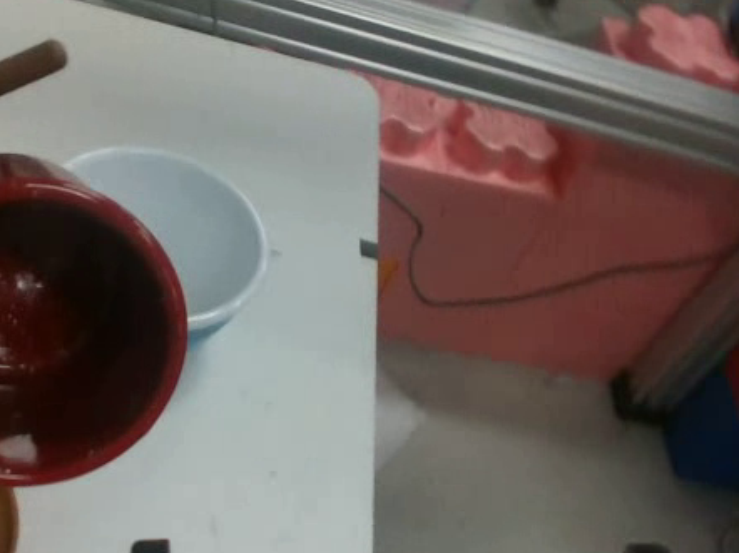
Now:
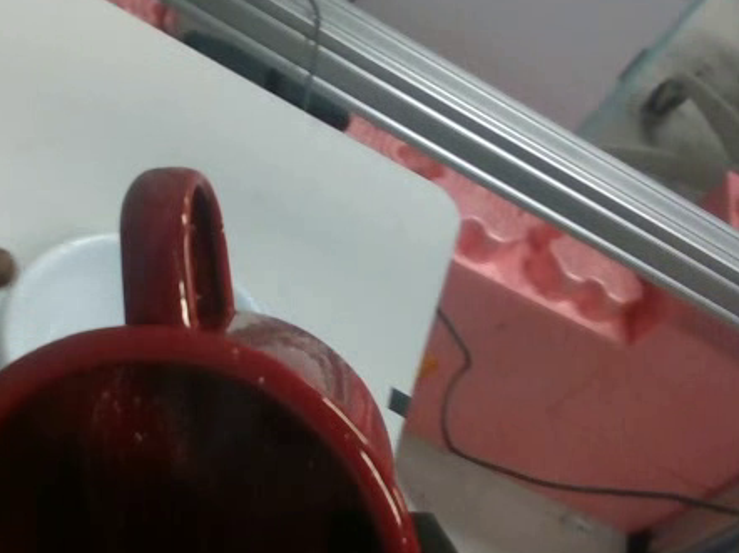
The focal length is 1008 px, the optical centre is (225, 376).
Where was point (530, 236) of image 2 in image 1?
[446, 123]
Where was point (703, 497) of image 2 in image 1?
[664, 322]
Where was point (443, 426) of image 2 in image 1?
[417, 323]
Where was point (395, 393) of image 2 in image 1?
[363, 242]
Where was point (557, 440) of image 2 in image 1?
[521, 306]
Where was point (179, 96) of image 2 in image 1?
[110, 49]
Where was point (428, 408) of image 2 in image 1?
[399, 310]
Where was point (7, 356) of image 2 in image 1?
hidden
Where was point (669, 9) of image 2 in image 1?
out of view
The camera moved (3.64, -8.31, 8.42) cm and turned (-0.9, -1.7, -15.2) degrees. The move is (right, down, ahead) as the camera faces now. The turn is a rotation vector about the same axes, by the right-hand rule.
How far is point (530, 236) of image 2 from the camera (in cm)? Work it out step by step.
Match in image 1: (446, 123)
Lens distortion: small
Corrected for the turn = (446, 123) rotated by (0.9, 1.7, 15.2) degrees = (540, 176)
Shift in y = 176 - 236 = -60 px
Pixels from centre = 176 - 376 = -200 px
Depth = (focal length * move down - pixels from centre * move ahead) / shift = (1008 * (-8.31) - (-200) * 8.42) / (-60) = (-8376.48 - (-1684)) / (-60) = -6692.48 / (-60) = 111.5 cm
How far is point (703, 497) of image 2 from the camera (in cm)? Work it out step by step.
Match in image 1: (664, 322)
Lens distortion: small
Corrected for the turn = (664, 322) rotated by (0.9, 1.7, 15.2) degrees = (701, 428)
Shift in y = 428 - 497 = -69 px
Pixels from centre = 428 - 376 = 52 px
Depth = (focal length * move down - pixels from centre * move ahead) / shift = (1008 * (-8.31) - 52 * 8.42) / (-69) = (-8376.48 - 437.84) / (-69) = -8814.32 / (-69) = 127.7 cm
